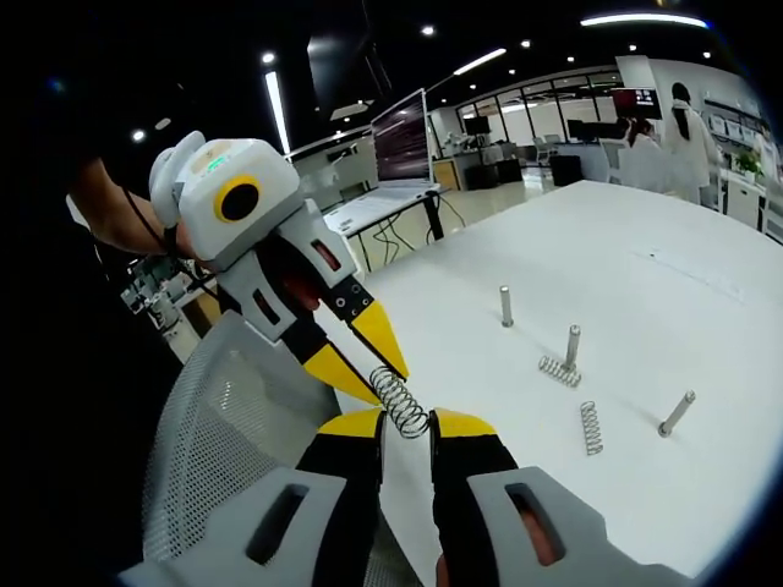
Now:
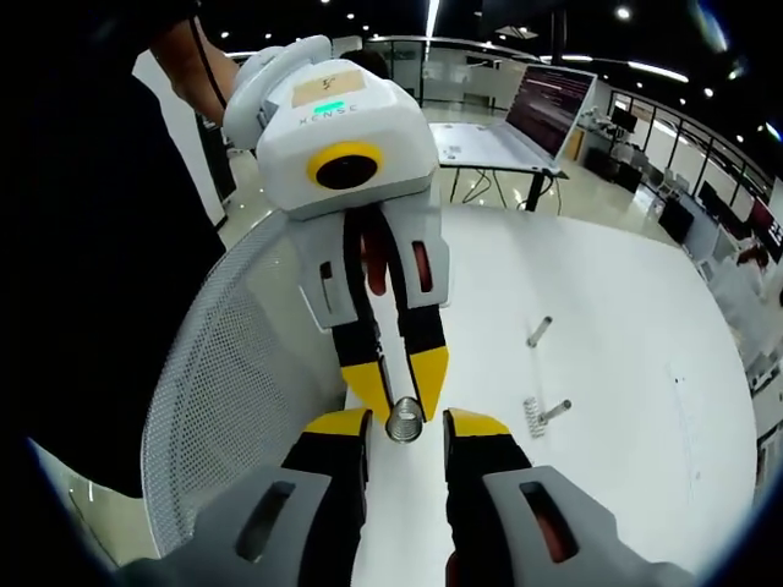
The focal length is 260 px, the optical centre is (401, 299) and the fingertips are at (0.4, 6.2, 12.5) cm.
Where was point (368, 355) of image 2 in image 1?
[320, 343]
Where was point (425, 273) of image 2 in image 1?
[330, 258]
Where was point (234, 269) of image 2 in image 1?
[199, 368]
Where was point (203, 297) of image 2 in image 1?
[177, 395]
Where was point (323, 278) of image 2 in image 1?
[258, 302]
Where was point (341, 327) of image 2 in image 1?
[287, 331]
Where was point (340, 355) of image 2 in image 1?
[298, 356]
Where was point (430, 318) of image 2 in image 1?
[351, 288]
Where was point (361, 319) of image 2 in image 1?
[301, 319]
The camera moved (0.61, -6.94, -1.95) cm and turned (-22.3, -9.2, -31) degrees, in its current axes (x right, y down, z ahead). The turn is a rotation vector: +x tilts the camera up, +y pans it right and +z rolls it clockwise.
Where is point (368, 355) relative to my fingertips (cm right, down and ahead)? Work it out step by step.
In image 1: (320, 343)
Lens distortion: small
Corrected for the turn = (320, 343) rotated by (22.3, 9.2, 31) degrees = (377, 208)
Parallax in y = 208 - 355 = -147 px
Pixels from centre = 208 - 299 = -91 px
Depth = (focal length · move down - pixels from centre · move ahead) / parallax = (260 · (-6.94) - (-91) · (-1.95)) / (-147) = (-1804.4 - 177.45) / (-147) = -1981.85 / (-147) = 13.5 cm
Right of the camera = (x - centre x) · depth / focal length = (368 - 401) · 13.5 / 260 = -1.7 cm
Down from the camera = (y - centre y) · depth / focal length = (355 - 299) · 13.5 / 260 = 2.9 cm
Offset = (right, down, depth) - fingertips = (-1.7, 2.9, 13.5) - (0.4, 6.2, 12.5) = (-2.1, -3.3, 1.0) cm
Between the fingers? no
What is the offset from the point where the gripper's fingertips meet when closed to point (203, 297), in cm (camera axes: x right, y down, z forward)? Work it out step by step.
In image 1: (177, 395)
Lens distortion: large, but it has little effect on this depth
Corrected for the turn = (177, 395) rotated by (22.3, 9.2, 31) degrees = (247, 185)
Parallax in y = 185 - 297 = -112 px
Pixels from centre = 185 - 299 = -114 px
Depth = (focal length · move down - pixels from centre · move ahead) / parallax = (260 · (-6.94) - (-114) · (-1.95)) / (-112) = (-1804.4 - 222.3) / (-112) = -2026.7 / (-112) = 18.1 cm
Right of the camera ≈ -17.5 cm
Down from the camera ≈ -0.1 cm
Offset = (right, down, depth) - fingertips = (-17.5, -0.1, 18.1) - (0.4, 6.2, 12.5) = (-17.9, -6.3, 5.6) cm
Between the fingers? no
